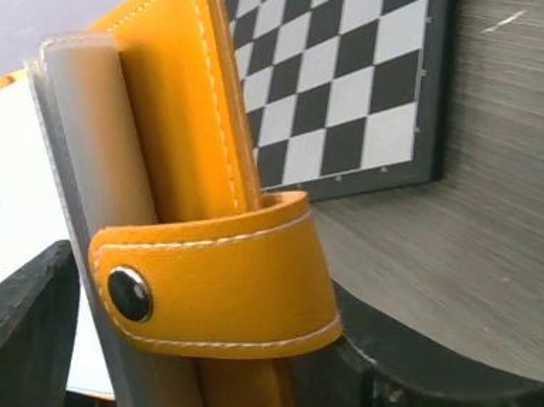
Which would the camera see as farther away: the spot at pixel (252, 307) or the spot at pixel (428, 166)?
The spot at pixel (428, 166).
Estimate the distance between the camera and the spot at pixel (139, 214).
Estimated at 11.6 cm.
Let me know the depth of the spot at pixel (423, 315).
33.9 cm or so.
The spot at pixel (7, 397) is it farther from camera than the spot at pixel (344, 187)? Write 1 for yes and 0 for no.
0
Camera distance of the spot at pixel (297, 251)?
Looks like 9.0 cm.
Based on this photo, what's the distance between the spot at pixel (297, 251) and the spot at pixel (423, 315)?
approx 26.5 cm
